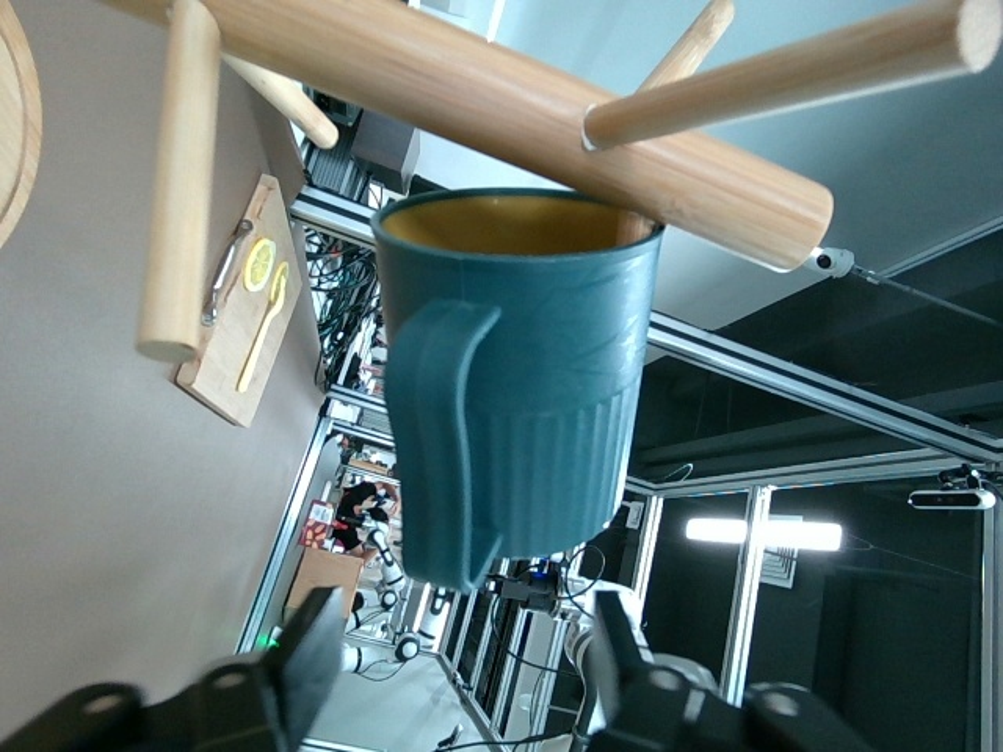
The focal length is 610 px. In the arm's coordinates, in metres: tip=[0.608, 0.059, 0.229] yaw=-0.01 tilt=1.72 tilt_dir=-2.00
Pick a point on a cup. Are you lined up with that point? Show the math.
Cup: pixel (519, 376)
Going straight down, the gripper lands: left of the image
Error right in the image ≈ 0.063 m
Error up in the image ≈ -0.019 m
Image right, in the arm's axes = (cos(yaw), sin(yaw)) = (cos(-0.01), sin(-0.01)) = (1.000, -0.010)
Image up, in the arm's axes = (-sin(yaw), cos(yaw)) = (0.010, 1.000)
Move = error right * image right + error up * image up = 0.063 * (1.000, -0.010) + (-0.019) * (0.010, 1.000) = (0.063, -0.020) m
Goal = tip + move = (0.608, 0.059) + (0.063, -0.020) = (0.671, 0.039) m
Length of the move = sqrt(0.063^2 + (-0.020)^2) = 0.066 m
Lined up (within 0.02 m)? 0.066 >= 0.02, so no
